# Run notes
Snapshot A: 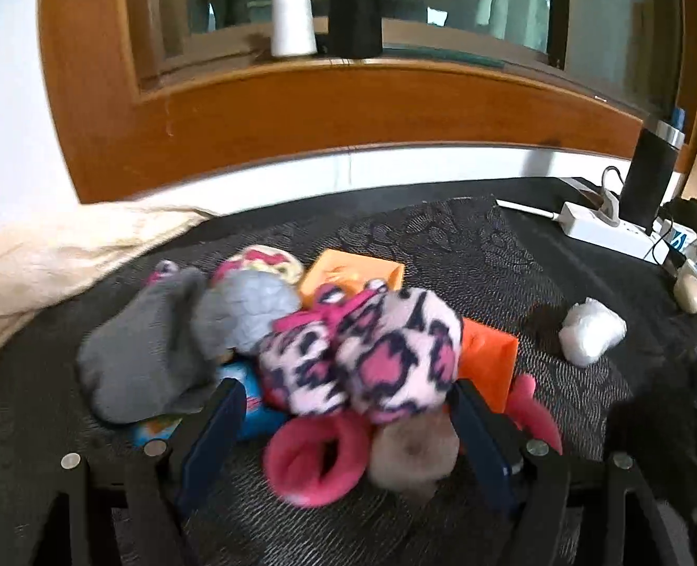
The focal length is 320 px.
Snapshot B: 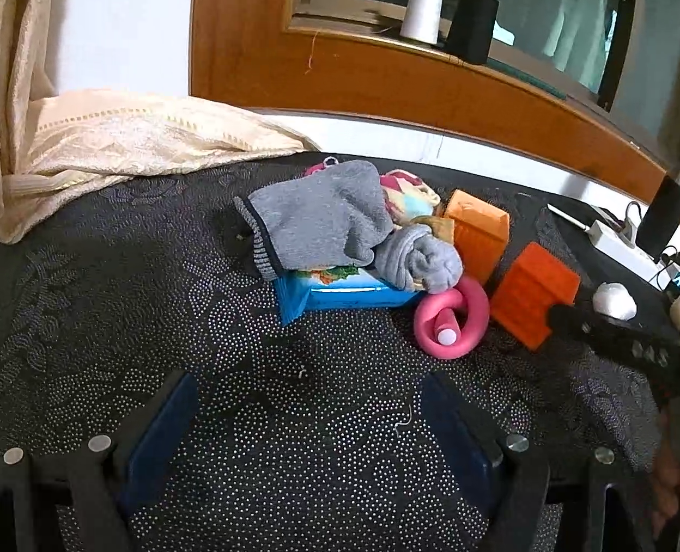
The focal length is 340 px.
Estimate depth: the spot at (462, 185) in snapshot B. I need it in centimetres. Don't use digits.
Forty-one centimetres.
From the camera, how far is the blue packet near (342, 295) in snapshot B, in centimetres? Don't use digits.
Twenty-one centimetres.
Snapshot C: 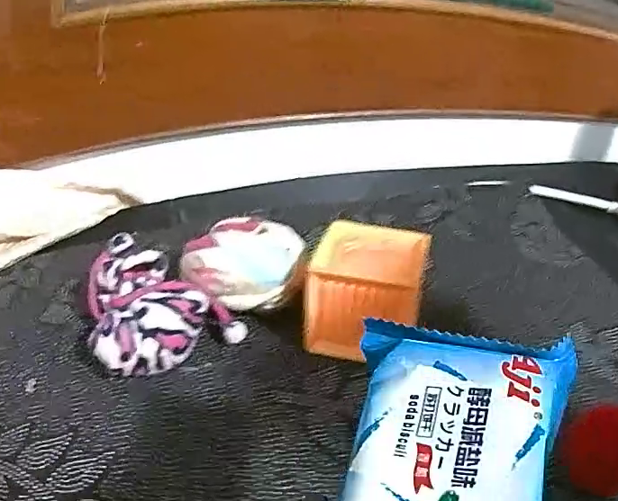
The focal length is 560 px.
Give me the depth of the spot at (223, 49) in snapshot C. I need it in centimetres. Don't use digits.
Forty-one centimetres.
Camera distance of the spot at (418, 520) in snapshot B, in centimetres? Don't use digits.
Thirteen centimetres.
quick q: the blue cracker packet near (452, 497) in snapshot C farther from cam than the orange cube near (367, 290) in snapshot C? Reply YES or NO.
NO.
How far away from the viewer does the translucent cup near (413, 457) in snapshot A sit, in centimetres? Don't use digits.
Twelve centimetres.
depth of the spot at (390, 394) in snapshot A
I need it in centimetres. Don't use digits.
Ten centimetres.
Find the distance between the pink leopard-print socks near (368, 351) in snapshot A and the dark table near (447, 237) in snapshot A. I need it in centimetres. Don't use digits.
Twenty-three centimetres.
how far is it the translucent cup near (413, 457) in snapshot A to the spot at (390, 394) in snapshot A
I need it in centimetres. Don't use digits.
Five centimetres.
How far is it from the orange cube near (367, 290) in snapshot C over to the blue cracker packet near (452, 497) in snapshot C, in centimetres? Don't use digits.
Seventeen centimetres.
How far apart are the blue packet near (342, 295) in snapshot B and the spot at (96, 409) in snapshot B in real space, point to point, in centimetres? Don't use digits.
Sixteen centimetres.
